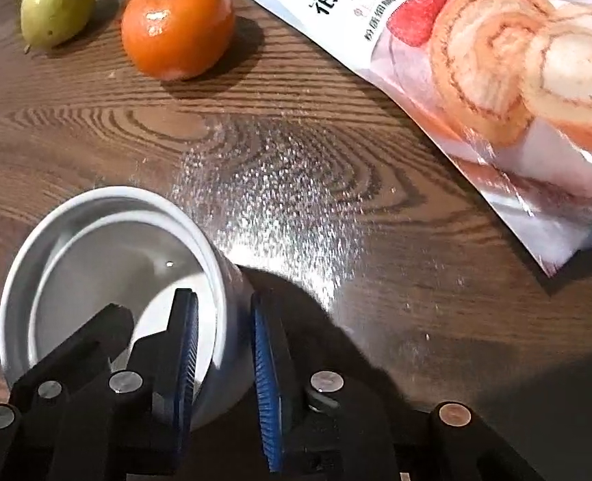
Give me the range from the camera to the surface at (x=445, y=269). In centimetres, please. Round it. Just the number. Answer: 16
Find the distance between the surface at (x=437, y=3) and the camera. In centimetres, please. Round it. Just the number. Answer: 14
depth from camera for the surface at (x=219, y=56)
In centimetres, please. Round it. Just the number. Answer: 20
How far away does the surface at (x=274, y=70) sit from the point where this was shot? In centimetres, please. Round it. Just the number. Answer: 20
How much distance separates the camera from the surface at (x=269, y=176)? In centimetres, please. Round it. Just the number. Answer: 19
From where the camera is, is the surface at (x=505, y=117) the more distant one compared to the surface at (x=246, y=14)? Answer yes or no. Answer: no
